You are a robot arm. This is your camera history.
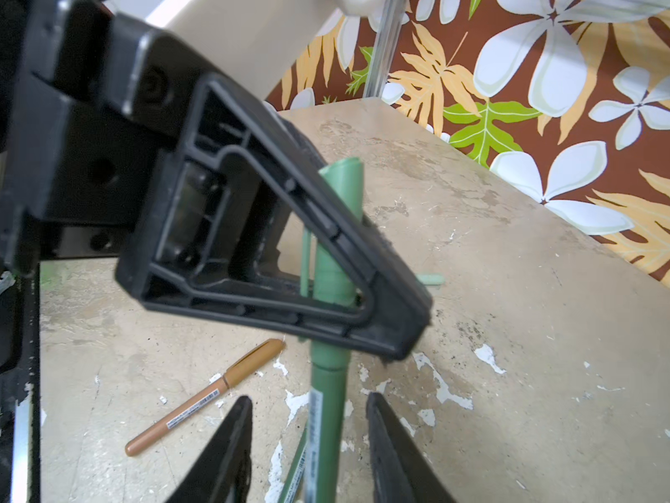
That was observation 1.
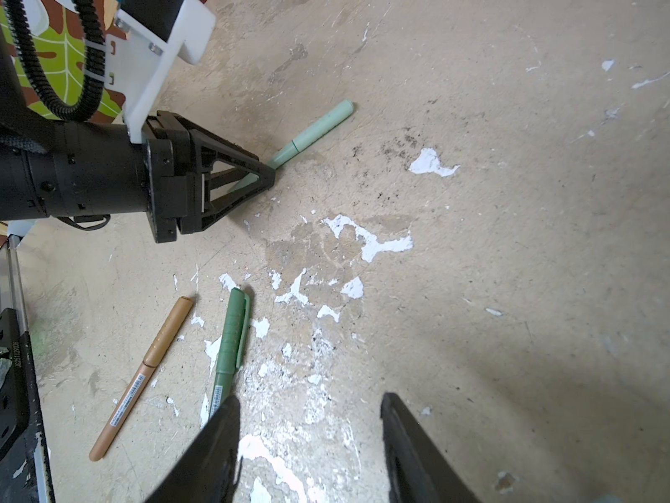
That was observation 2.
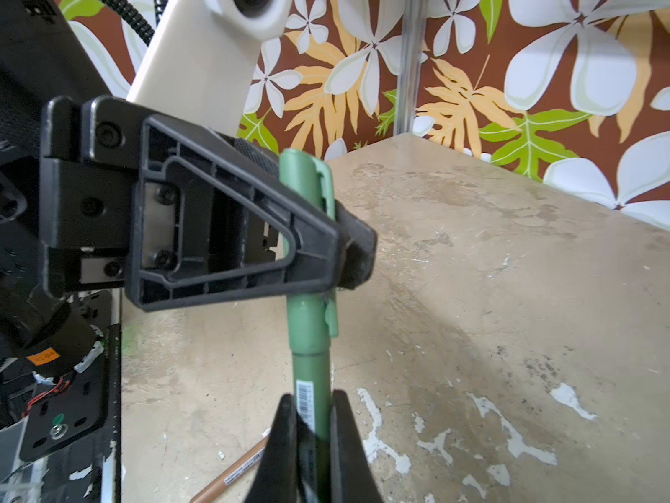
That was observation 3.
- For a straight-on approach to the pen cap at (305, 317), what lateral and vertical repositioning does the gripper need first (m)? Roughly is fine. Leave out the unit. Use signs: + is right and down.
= (0.00, -0.03)
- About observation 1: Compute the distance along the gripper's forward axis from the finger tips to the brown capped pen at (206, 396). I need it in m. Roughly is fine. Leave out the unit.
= 0.10
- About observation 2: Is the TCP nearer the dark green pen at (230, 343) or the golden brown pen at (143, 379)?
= dark green pen
